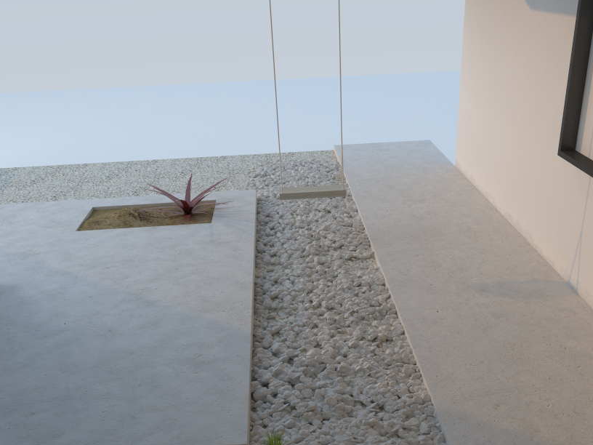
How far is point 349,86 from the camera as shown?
592 inches

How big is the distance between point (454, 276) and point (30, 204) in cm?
363

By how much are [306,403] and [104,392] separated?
36.8 inches

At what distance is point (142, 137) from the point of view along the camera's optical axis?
36.5 ft

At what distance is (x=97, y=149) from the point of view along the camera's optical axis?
10.5m

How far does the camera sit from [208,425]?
104 inches

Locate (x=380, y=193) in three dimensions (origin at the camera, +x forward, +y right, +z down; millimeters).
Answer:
(5589, 727, -245)

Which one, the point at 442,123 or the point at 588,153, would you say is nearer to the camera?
the point at 588,153

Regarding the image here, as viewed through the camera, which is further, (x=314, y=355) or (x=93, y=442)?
(x=314, y=355)

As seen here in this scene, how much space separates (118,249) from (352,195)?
82.8 inches

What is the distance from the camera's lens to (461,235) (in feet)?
15.2

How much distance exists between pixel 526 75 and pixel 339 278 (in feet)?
6.18

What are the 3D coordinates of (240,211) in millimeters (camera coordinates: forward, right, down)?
(5144, -444, -79)

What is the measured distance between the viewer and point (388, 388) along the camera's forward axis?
2946mm

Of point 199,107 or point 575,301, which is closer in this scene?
point 575,301

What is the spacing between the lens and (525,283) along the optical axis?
3.86 metres

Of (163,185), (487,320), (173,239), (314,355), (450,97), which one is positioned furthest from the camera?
(450,97)

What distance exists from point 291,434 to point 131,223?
9.14ft

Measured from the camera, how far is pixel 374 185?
5823 mm

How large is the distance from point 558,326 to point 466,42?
3199mm

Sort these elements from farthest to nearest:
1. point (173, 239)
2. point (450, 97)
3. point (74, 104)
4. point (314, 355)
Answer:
1. point (74, 104)
2. point (450, 97)
3. point (173, 239)
4. point (314, 355)

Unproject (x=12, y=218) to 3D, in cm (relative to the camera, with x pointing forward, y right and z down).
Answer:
(526, -227, -2)

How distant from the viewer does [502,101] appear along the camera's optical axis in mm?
4894
